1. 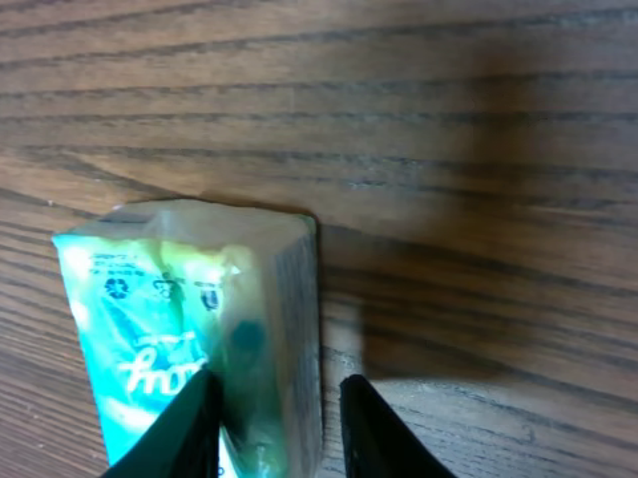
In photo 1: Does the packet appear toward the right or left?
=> left
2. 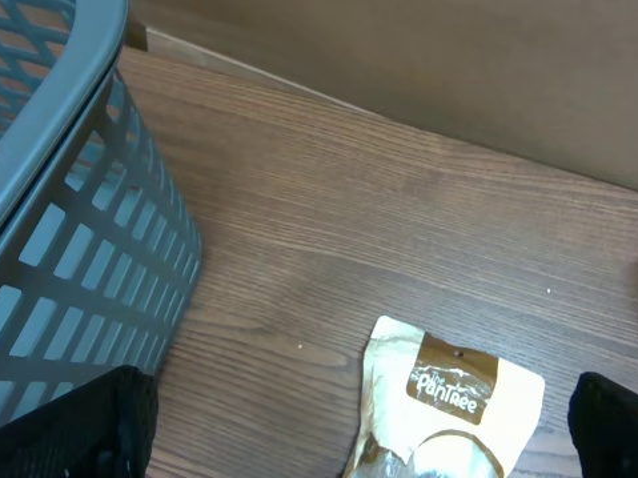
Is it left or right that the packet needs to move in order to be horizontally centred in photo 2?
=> left
